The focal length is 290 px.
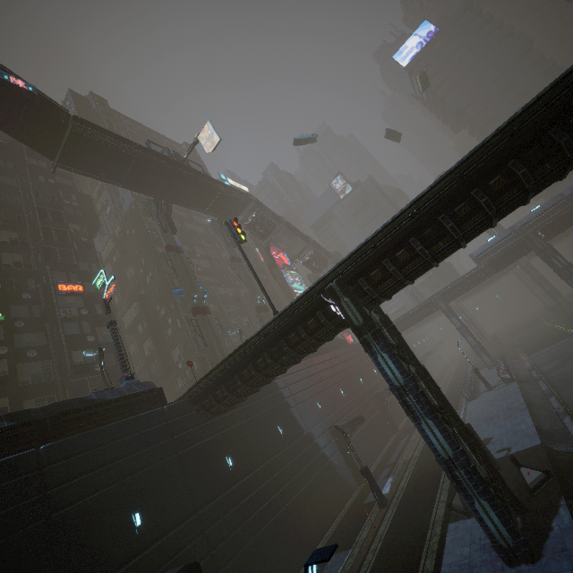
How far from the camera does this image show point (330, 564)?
16.1 meters

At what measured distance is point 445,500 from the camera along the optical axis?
15742 mm

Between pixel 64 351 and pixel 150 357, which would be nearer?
pixel 64 351

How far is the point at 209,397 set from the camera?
18.0 metres

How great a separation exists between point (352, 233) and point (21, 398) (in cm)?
7053

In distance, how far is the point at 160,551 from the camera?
13.4m

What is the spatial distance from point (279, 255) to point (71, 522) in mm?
61891

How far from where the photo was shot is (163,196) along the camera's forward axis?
35.8m

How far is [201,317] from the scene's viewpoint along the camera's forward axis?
101ft

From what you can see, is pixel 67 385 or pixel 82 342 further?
pixel 82 342

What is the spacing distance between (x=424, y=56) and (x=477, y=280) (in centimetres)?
6179

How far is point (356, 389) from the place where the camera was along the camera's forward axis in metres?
36.0

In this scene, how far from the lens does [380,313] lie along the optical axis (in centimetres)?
1485

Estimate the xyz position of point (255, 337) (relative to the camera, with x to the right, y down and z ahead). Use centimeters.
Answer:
(-171, 284, 1583)

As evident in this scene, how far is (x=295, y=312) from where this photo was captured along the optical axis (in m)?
14.6

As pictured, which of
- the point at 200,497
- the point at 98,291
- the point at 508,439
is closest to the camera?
the point at 200,497

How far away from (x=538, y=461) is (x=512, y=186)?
1389cm

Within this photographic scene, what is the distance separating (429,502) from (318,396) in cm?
1401

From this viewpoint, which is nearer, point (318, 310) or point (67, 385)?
point (318, 310)

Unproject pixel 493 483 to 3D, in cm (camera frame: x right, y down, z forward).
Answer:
(819, 780, 1132)

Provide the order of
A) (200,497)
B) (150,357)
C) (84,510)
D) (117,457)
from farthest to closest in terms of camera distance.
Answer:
(150,357)
(200,497)
(117,457)
(84,510)

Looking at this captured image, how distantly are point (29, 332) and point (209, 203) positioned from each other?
25.8 meters

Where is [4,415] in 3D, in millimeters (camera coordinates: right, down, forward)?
(-13045, 5994, 13273)
